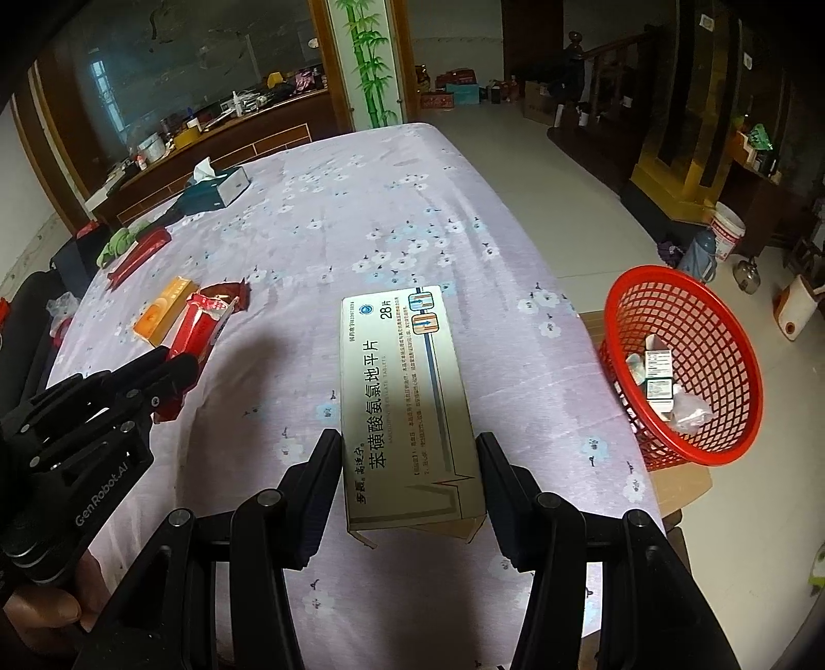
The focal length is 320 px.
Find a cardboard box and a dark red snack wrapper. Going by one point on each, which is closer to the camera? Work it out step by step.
Cardboard box: at (411, 459), depth ≈ 11.0 cm
Dark red snack wrapper: at (204, 315), depth ≈ 15.0 cm
Compare the depths: 11.0 < 15.0
Closer to the camera: cardboard box
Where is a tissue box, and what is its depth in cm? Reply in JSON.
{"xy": [210, 194], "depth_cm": 45.4}
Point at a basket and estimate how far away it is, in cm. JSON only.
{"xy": [651, 299], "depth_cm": 26.4}
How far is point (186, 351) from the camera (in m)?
0.147
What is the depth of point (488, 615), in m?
0.138
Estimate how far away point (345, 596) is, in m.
0.156
